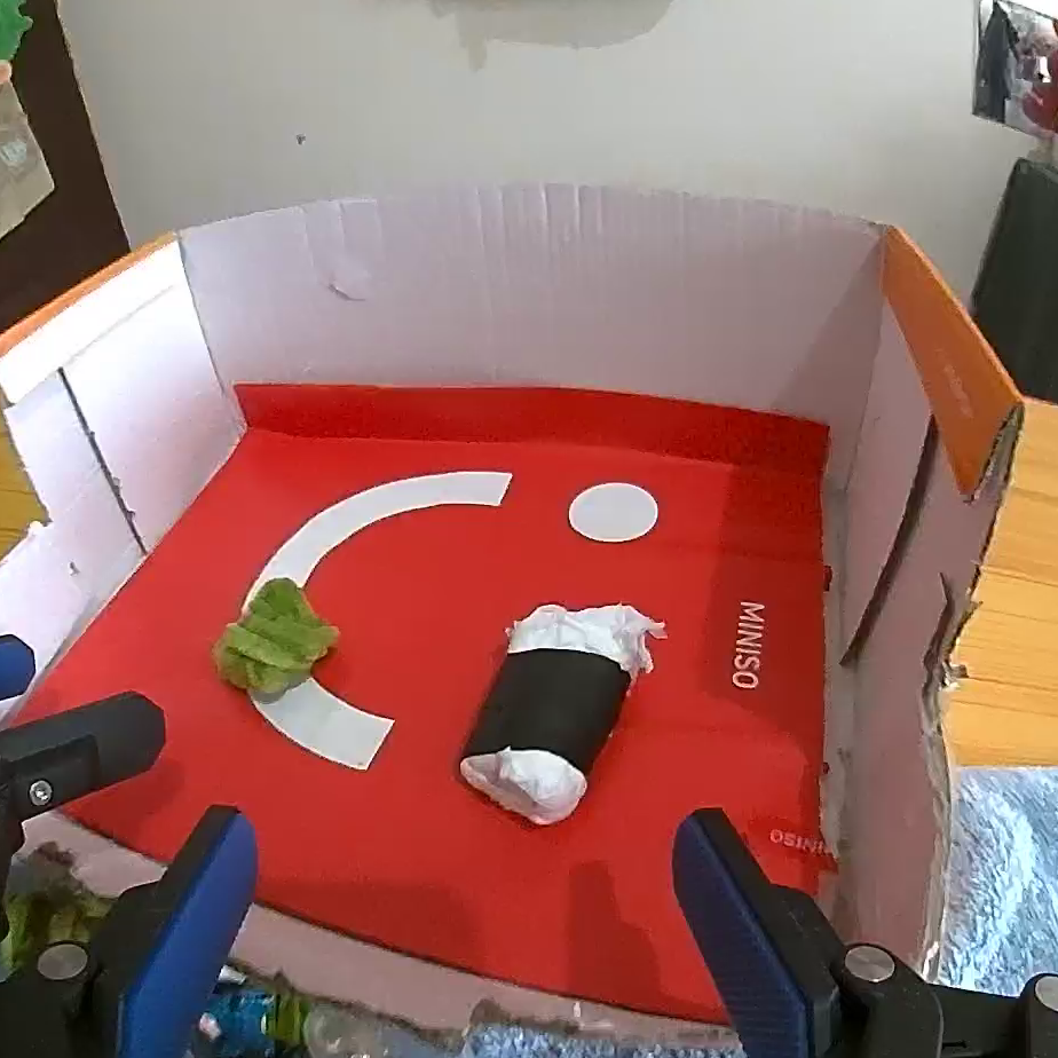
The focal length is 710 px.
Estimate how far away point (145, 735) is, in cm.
14.7
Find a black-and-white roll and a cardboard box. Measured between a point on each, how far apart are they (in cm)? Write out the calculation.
Black-and-white roll: at (552, 707), depth ≈ 17.4 cm
Cardboard box: at (755, 309), depth ≈ 20.5 cm
Offset across the image ≈ 14.8 cm
Depth offset = 20.5 - 17.4 = 3.1 cm
Distance = sqrt(offset across the image^2 + depth offset^2) = sqrt(14.8^2 + 3.1^2) = 15.1 cm
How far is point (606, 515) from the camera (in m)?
0.248
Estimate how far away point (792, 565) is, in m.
0.218
